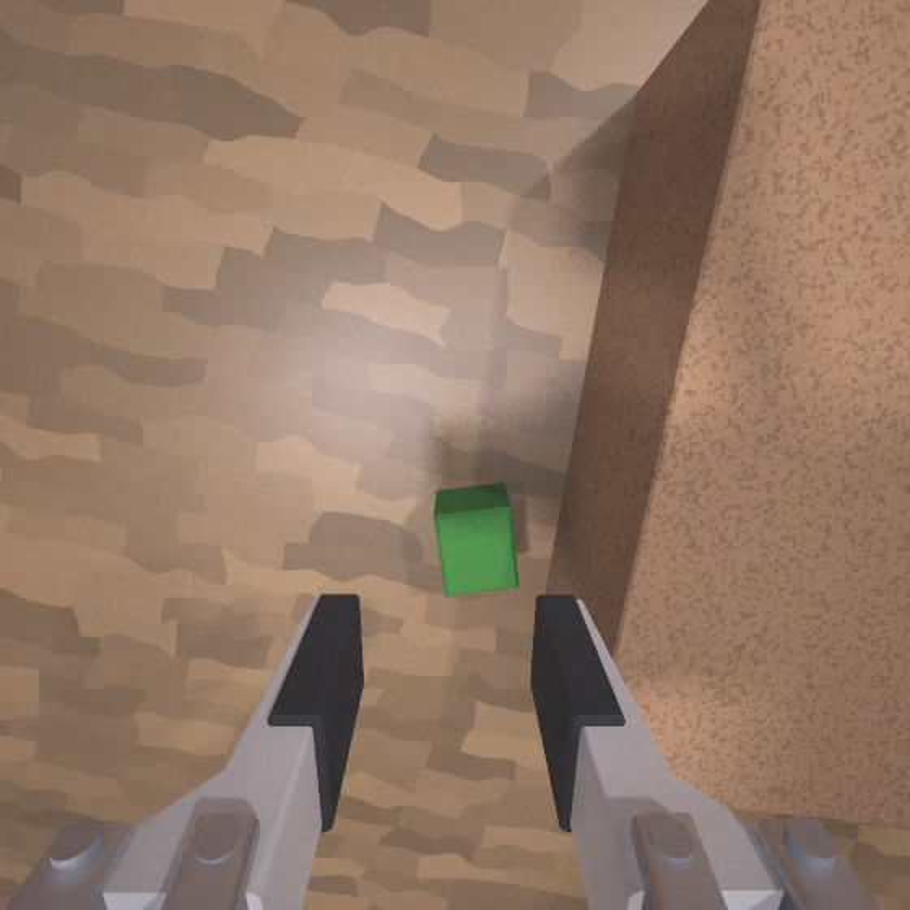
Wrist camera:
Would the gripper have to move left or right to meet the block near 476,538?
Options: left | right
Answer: right
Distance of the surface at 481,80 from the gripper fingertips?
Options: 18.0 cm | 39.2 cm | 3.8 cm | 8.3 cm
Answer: 18.0 cm
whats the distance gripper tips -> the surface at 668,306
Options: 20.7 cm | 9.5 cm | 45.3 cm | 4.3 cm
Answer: 9.5 cm
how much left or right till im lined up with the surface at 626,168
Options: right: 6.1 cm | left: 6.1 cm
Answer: right: 6.1 cm
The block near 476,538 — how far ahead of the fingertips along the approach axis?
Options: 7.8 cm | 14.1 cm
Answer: 7.8 cm
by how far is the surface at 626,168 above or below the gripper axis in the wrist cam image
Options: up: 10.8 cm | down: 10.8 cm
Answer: up: 10.8 cm
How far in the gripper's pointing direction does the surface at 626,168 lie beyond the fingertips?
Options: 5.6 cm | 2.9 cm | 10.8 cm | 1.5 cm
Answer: 10.8 cm
